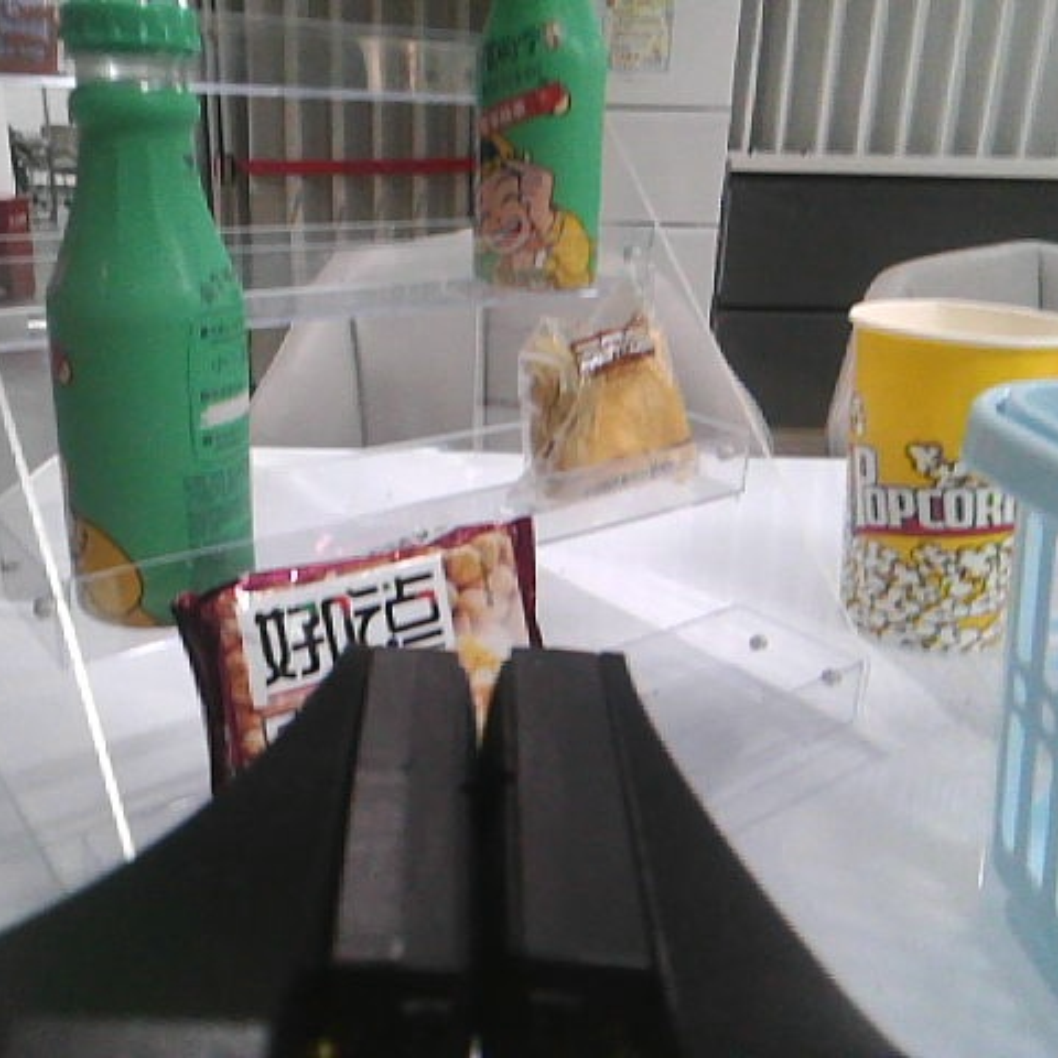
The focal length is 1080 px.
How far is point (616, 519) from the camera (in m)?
0.498
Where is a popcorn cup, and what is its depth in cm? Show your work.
Position in the image: (926, 571)
Opposite edges: (961, 648), (973, 302)
Size in pixels = √((973 − 961)² + (648 − 302)²) = 346 px
Physical size ≈ 19.4 cm
Depth = focal length × physical size ÷ size in pixels = 1080 × 19.4 ÷ 346 = 60.6 cm
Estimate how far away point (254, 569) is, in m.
0.382
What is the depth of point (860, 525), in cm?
60.3
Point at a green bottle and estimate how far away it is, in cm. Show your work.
Position in the image: (146, 325)
Opposite edges: (50, 317), (241, 301)
Size in pixels = √((241 − 50)² + (317 − 301)²) = 192 px
Physical size ≈ 6.2 cm
Depth = focal length × physical size ÷ size in pixels = 1080 × 6.2 ÷ 192 = 34.9 cm
